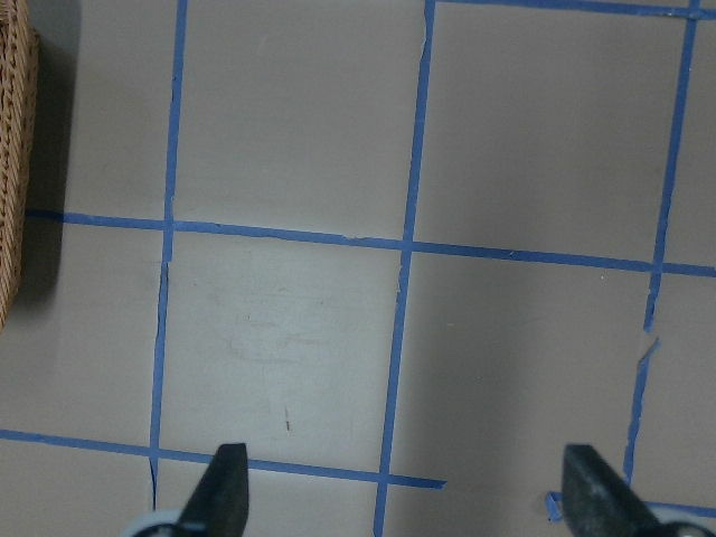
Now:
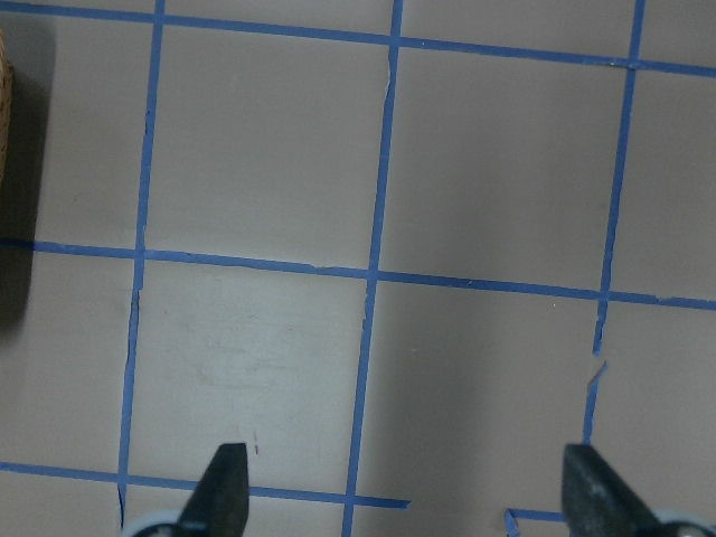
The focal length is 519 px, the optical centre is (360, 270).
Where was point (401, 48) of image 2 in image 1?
[438, 3]
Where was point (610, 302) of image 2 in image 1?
[663, 275]
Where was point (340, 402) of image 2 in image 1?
[373, 378]
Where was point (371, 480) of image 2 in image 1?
[406, 459]
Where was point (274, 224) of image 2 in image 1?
[305, 193]
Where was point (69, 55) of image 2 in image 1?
[95, 20]
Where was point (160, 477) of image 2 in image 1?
[191, 451]
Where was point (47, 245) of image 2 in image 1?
[76, 217]
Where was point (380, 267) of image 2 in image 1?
[415, 238]
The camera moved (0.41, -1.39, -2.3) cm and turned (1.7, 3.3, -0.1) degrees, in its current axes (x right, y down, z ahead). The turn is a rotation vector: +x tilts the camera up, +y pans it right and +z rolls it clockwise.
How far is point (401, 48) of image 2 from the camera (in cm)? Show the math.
Match in image 1: (438, 3)
Lens distortion: small
Corrected for the turn = (438, 3) rotated by (-1.7, -3.3, 0.1) degrees = (407, 24)
Shift in y = 24 - 48 = -24 px
Pixels from centre = 24 - 270 = -246 px
Depth = (focal length * move down - pixels from centre * move ahead) / shift = (519 * (-1.39) - (-246) * (-2.3)) / (-24) = (-721.41 - 565.8) / (-24) = -1287.21 / (-24) = 53.6 cm
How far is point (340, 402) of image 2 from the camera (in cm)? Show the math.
Match in image 1: (373, 378)
Lens distortion: small
Corrected for the turn = (373, 378) rotated by (-1.7, -3.3, 0.1) degrees = (343, 394)
Shift in y = 394 - 402 = -8 px, too small to triangulate
Estimated depth ~ 54.6 cm
